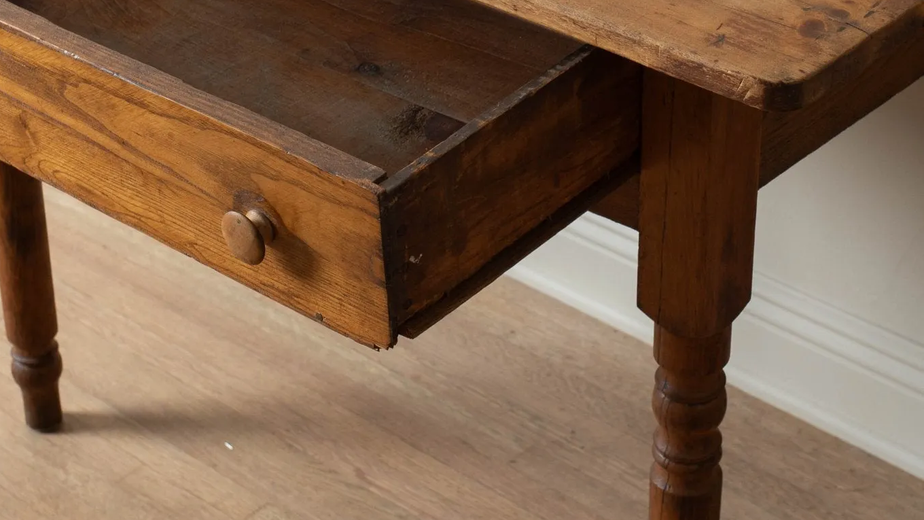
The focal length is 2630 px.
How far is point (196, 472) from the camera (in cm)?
236.7
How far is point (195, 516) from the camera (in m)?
2.315
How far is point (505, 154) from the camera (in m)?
1.693
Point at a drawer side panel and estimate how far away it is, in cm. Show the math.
Location: (505, 176)
Edges: (388, 273), (639, 67)
Apparent span = √((639 - 388)² + (273 - 67)²) = 325 px
Physical span ≈ 21.0 cm
Depth = focal length · physical span / apparent span = 2630 · 21.0 / 325 = 169.9 cm
